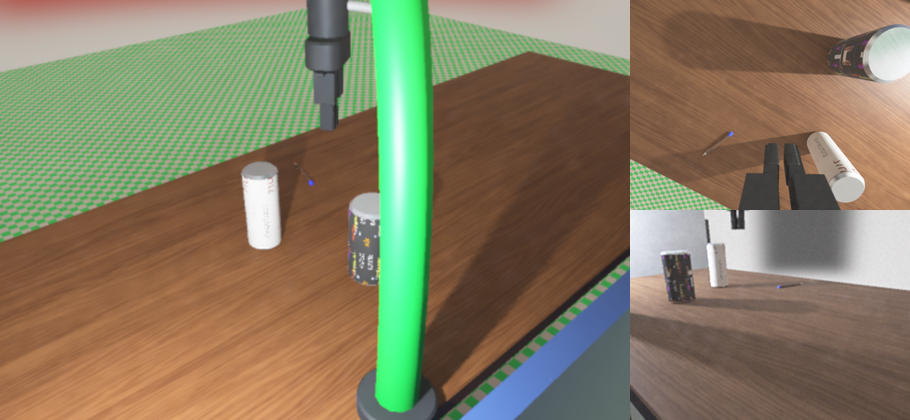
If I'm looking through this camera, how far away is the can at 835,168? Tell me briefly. 8.6 inches.
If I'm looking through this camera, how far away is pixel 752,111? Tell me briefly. 12.6 inches.
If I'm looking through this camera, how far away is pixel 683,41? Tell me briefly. 11.1 inches.
